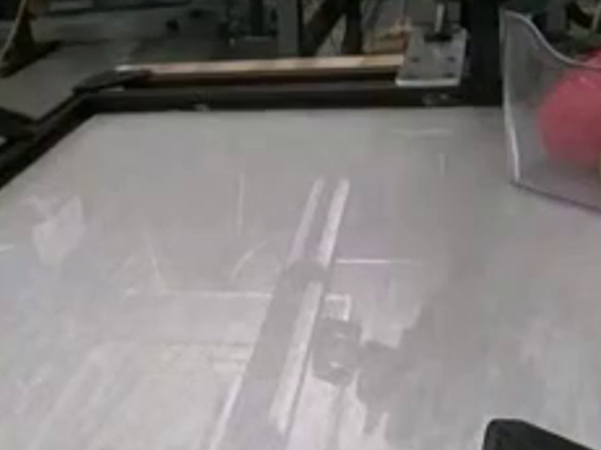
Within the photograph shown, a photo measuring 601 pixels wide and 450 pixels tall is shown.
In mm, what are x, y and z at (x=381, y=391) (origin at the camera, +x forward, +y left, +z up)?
(380, -35, -74)

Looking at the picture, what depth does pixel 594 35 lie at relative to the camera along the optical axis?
0.64 metres

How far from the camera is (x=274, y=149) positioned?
0.68 metres

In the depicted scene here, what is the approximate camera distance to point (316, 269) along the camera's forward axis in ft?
1.61

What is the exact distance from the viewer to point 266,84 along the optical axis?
0.83 m

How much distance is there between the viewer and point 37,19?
17.910 ft

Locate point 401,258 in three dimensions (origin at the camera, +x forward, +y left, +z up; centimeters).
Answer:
(49.8, -5.5, -2.0)

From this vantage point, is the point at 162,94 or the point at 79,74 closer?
the point at 162,94

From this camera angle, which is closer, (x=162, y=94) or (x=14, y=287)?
(x=14, y=287)

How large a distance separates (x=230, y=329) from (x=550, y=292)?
164 mm

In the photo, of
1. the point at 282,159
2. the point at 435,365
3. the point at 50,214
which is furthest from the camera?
the point at 282,159

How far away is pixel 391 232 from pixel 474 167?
117 millimetres

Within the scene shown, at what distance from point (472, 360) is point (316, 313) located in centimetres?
8.4

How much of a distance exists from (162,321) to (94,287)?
61 millimetres

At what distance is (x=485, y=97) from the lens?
0.74 m

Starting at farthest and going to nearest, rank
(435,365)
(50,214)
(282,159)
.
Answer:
(282,159) > (50,214) > (435,365)

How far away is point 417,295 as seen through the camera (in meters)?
0.46

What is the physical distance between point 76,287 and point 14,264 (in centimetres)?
6.1

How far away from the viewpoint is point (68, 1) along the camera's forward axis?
211.74 inches

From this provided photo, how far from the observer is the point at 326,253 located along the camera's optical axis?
510mm

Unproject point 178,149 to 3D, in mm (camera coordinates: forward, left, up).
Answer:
(697, 102, 62)

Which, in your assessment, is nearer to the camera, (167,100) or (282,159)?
(282,159)

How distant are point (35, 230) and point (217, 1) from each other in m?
4.93
